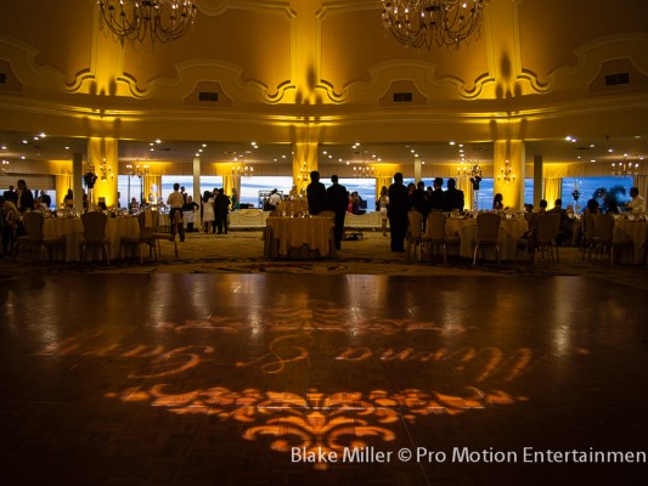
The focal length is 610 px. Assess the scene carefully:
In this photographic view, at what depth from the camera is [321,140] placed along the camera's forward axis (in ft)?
53.4

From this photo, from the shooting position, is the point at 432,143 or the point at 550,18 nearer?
the point at 550,18

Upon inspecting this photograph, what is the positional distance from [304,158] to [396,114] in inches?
105

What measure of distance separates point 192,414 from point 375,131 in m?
13.8

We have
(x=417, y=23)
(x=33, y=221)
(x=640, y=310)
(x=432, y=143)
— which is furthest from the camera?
(x=432, y=143)

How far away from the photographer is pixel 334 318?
5.08m

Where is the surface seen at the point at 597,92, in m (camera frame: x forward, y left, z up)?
(14.05, -6.22, 3.41)

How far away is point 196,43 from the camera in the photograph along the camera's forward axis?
15.1 m

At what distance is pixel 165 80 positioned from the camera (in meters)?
15.4

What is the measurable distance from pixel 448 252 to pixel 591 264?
2330mm

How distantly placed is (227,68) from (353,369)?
13437 millimetres

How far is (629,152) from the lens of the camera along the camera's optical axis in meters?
19.6

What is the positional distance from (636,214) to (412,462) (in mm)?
10229

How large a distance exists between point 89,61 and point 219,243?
5.52 metres

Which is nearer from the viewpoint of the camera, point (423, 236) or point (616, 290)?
point (616, 290)

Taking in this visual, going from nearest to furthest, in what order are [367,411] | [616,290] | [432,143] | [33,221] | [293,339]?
[367,411]
[293,339]
[616,290]
[33,221]
[432,143]

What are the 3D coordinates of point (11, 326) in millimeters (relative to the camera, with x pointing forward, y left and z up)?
(4661, 2409, -642)

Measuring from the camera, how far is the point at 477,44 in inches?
589

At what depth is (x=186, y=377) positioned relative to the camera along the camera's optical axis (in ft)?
11.1

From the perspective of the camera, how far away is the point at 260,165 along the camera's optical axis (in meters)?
26.1

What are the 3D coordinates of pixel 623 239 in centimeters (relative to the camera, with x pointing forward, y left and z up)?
(1014, -490, 5)

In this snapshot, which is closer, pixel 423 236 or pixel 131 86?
pixel 423 236

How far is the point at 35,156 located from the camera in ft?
73.6
